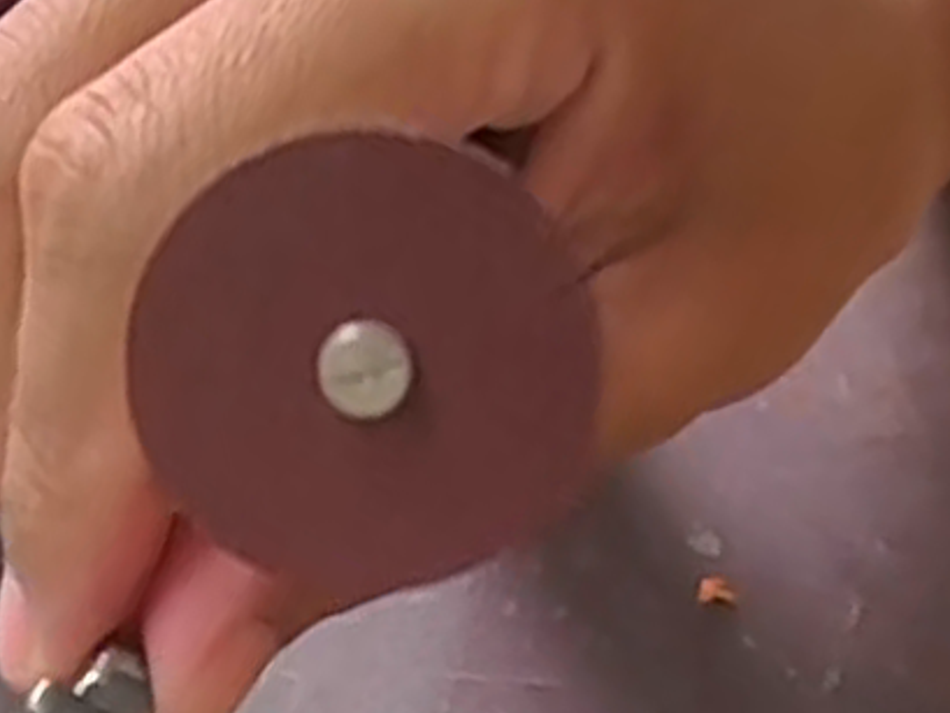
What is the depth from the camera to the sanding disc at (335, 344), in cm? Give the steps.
Edge pixels: (344, 133), (344, 611)
True size across the view: about 2.6 cm
Size in the image = 611 - 133 = 478 px
Focal length: about 1530 px
Distance from the camera = focal length * true size / size in the image = 1530 * 2.6 / 478 = 8.3 cm
